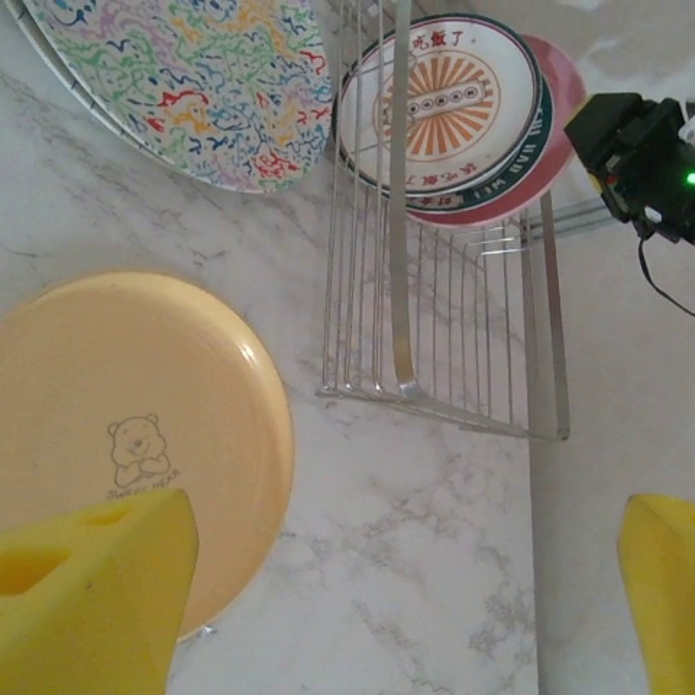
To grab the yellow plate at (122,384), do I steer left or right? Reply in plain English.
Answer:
In this image, the yellow plate at (122,384) sits on the gripper's left.
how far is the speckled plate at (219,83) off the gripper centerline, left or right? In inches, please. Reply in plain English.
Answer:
Seen from the wrist camera, the speckled plate at (219,83) is offset from the fingertips by 5.3 in to the left.
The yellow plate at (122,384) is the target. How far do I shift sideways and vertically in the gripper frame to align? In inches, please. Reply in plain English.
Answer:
Aligning the claw with the yellow plate at (122,384) in the gripper frame takes 6.4 in to the left and 4.1 in down.
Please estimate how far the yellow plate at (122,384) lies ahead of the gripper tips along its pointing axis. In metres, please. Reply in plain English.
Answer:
The along-axis distance from the fingertips to the yellow plate at (122,384) works out to 0.195 m.
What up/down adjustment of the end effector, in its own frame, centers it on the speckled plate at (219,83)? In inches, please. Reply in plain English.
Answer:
In the gripper's frame, the vertical correction needed to align with the speckled plate at (219,83) is 1.5 in up.
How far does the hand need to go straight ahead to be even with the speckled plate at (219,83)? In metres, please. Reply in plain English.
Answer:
Measured along the approach axis, the fingertips are short of the speckled plate at (219,83) by 0.361 m.
